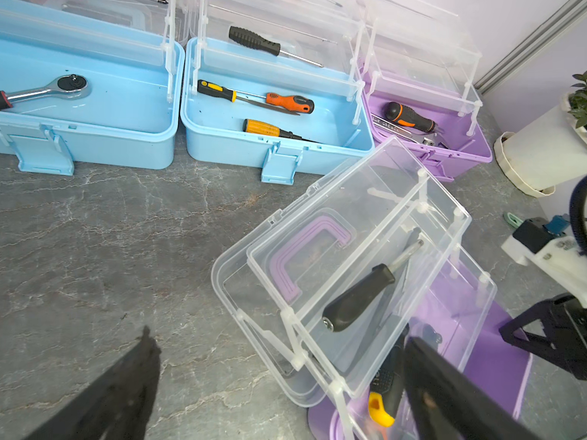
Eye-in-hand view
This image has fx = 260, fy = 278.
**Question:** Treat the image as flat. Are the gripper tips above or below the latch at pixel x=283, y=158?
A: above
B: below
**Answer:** B: below

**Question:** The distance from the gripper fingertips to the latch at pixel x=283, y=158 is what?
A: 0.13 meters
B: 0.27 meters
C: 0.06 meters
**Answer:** B: 0.27 meters

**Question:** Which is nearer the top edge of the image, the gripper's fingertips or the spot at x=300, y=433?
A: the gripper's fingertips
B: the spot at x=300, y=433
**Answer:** A: the gripper's fingertips

